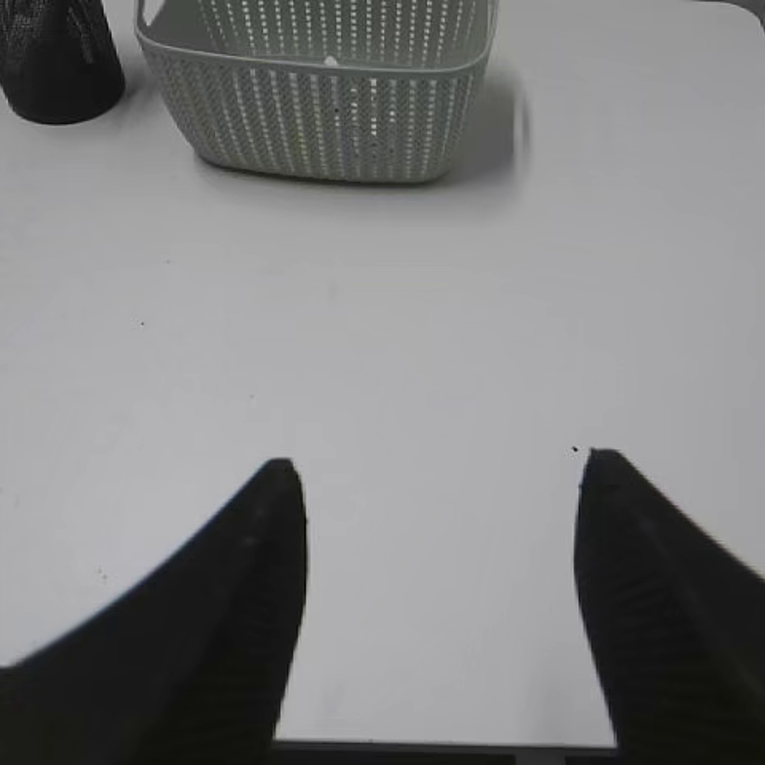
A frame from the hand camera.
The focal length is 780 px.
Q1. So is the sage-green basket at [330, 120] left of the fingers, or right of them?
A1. left

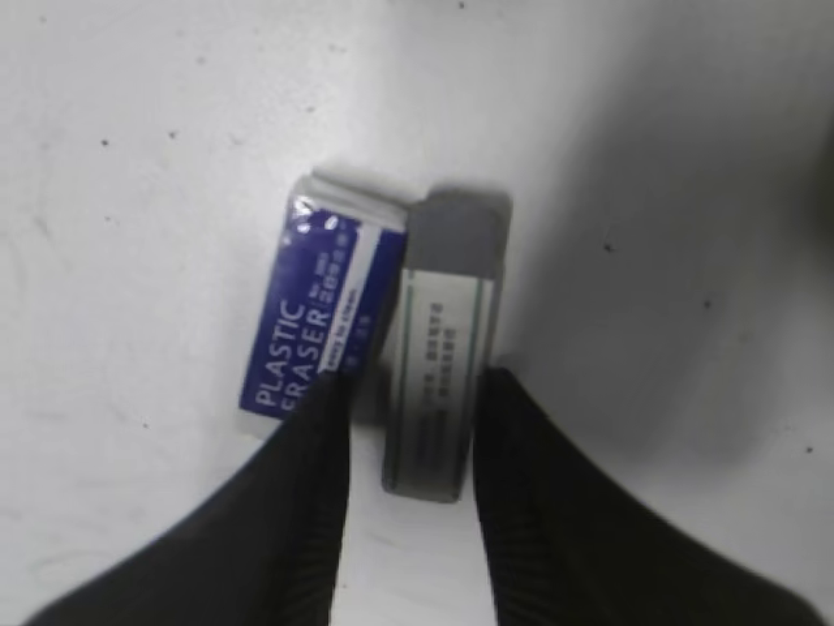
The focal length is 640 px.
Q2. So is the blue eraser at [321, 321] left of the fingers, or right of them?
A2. left

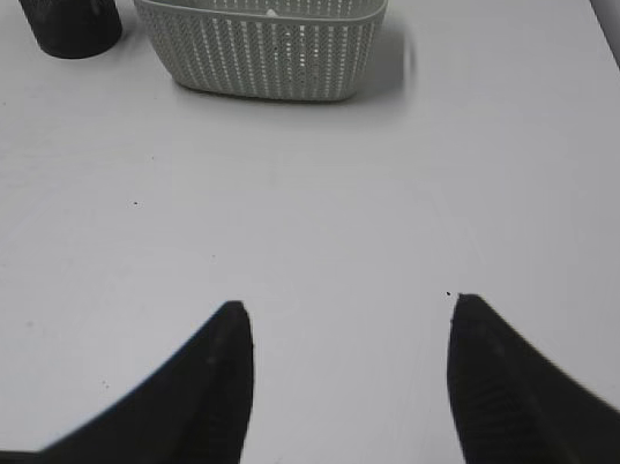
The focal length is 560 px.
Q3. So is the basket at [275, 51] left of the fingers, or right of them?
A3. left

